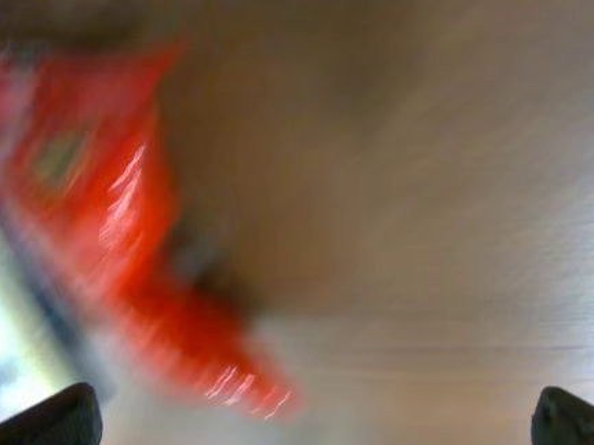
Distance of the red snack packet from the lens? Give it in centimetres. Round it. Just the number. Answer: 15
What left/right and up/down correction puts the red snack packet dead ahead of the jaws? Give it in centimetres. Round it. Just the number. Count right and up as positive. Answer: -9, 5
